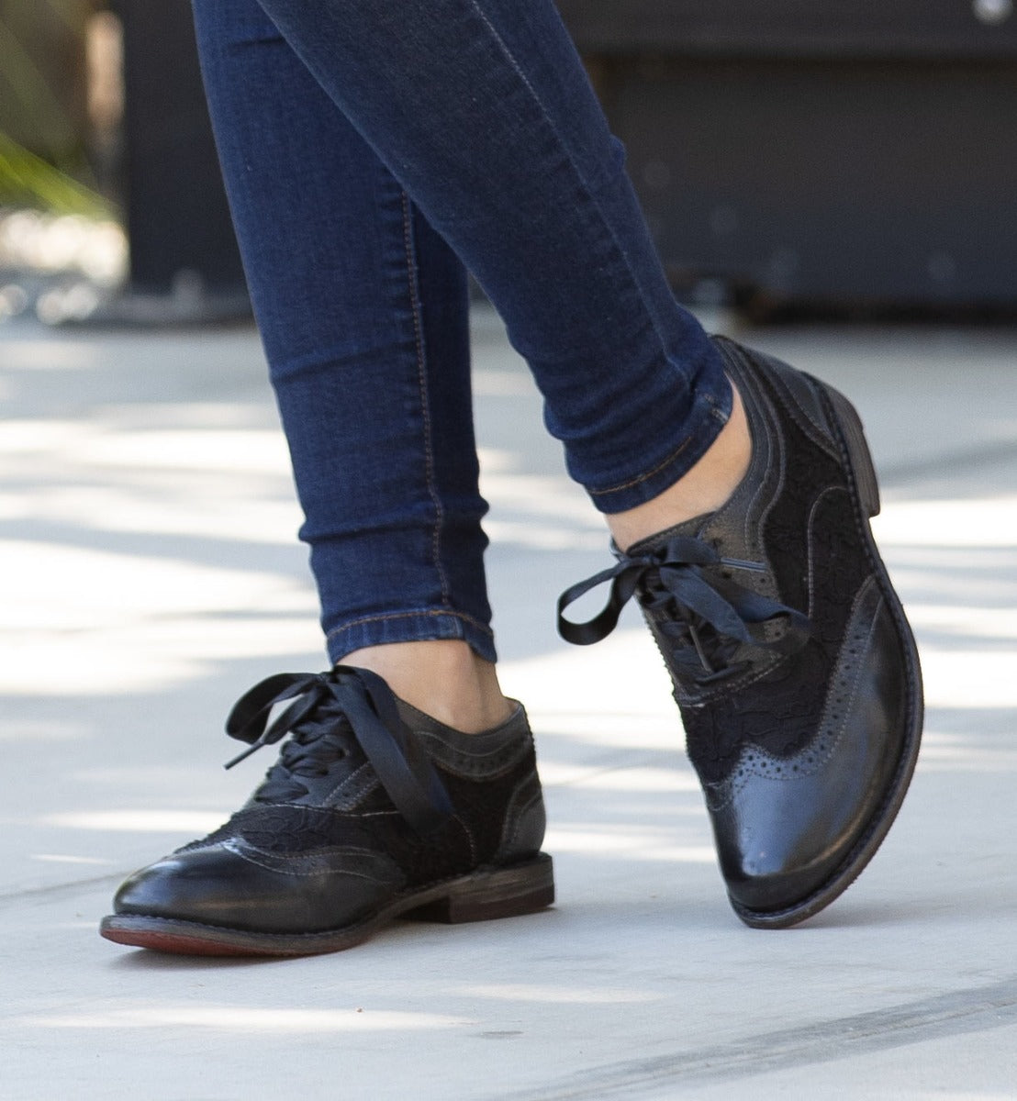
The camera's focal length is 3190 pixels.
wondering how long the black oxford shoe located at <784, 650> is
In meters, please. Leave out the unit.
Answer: 0.28
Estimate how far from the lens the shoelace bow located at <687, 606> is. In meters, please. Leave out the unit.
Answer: 1.53
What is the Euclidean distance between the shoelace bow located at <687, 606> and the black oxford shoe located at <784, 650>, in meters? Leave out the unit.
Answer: 0.06
